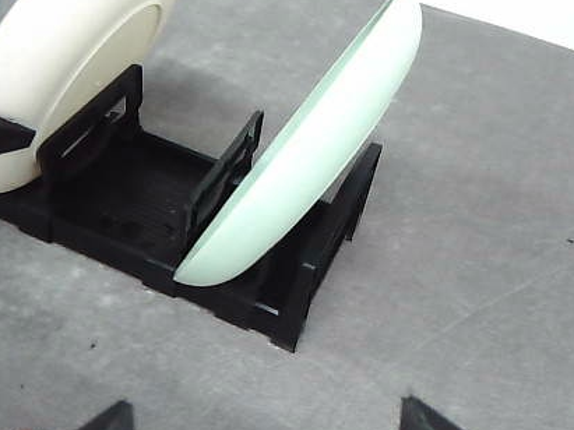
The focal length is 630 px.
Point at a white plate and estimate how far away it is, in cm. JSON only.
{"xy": [321, 137], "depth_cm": 26.3}
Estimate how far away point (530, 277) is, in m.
0.444
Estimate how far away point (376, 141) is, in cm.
52.3
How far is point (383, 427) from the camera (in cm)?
35.7
